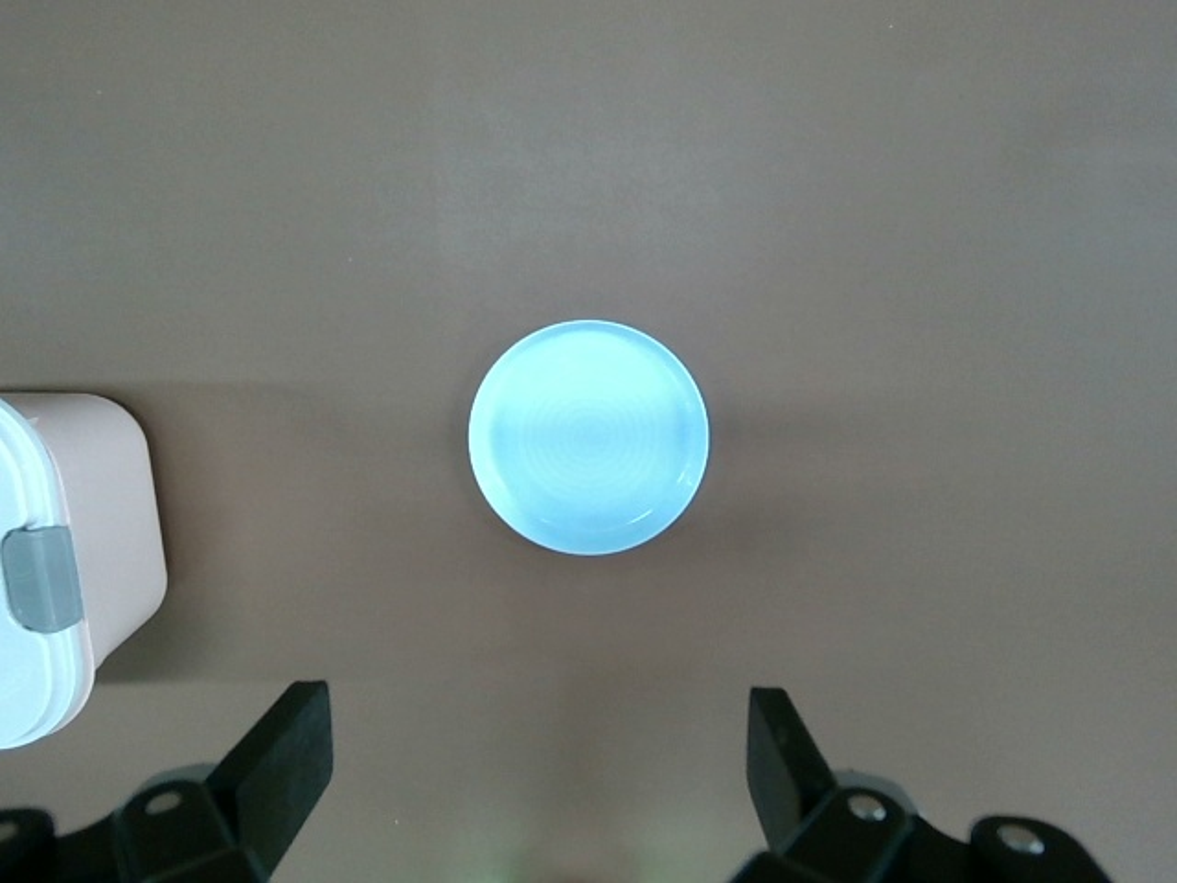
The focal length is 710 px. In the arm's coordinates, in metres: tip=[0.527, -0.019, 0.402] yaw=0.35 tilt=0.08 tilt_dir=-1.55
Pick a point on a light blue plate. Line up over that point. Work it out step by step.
Light blue plate: pixel (591, 442)
Spot straight below the gripper: (586, 424)
Error right in the picture ≈ 0.004 m
Error up in the picture ≈ -0.014 m
Picture right, in the arm's axes = (cos(yaw), sin(yaw)) = (cos(0.35), sin(0.35)) = (0.939, 0.343)
Picture up, in the arm's axes = (-sin(yaw), cos(yaw)) = (-0.343, 0.939)
Move = error right · picture right + error up · picture up = 0.004 · (0.939, 0.343) + (-0.014) · (-0.343, 0.939) = (0.009, -0.012) m
Goal = tip + move = (0.527, -0.019) + (0.009, -0.012) = (0.536, -0.031) m
Distance to move = √(0.009² + (-0.012)²) = 0.015 m
Already lined up (within 0.02 m)? 0.015 < 0.02, so yes
